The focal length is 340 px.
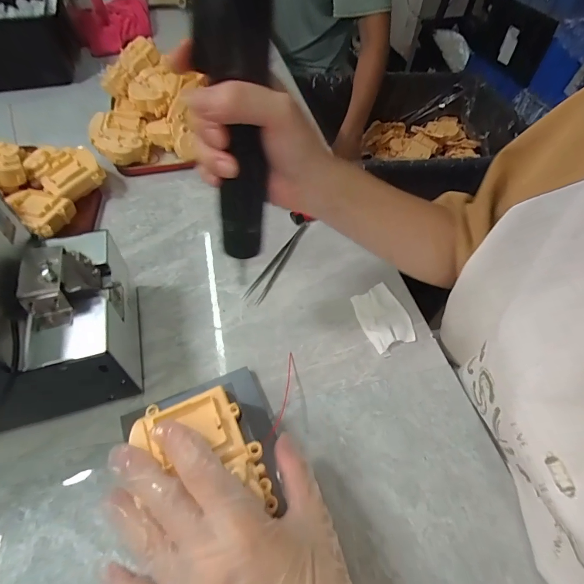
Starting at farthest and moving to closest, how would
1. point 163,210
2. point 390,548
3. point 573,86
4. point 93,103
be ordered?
point 573,86
point 93,103
point 163,210
point 390,548

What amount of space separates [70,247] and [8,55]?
0.54 meters

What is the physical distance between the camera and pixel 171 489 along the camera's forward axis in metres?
0.19

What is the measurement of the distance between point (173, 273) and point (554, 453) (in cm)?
35.4

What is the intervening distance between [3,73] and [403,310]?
78.7 cm

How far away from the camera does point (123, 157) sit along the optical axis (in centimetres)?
45.5

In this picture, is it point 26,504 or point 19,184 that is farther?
point 19,184

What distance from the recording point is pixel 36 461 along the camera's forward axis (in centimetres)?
26.5

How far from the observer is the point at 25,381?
225 millimetres

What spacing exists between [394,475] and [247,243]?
0.21 m

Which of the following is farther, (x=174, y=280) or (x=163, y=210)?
(x=163, y=210)

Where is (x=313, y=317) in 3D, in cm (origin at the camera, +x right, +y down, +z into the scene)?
(2.2, 2.7, 35.4)

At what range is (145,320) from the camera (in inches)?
13.44

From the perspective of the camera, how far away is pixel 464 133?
0.93m

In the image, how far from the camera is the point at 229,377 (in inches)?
11.80

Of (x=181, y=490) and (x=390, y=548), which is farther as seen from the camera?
(x=390, y=548)

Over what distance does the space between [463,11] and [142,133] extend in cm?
247.8

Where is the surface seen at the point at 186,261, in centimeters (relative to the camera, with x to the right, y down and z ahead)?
(-12.0, -3.4, 39.1)

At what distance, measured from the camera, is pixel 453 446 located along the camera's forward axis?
0.923 ft

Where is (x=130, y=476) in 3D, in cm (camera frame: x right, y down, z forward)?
(-9.0, 10.2, 19.2)

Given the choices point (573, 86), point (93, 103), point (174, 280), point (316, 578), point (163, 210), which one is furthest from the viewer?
point (573, 86)

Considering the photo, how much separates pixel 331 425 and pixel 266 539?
12.4cm

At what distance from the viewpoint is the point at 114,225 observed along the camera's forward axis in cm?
42.0
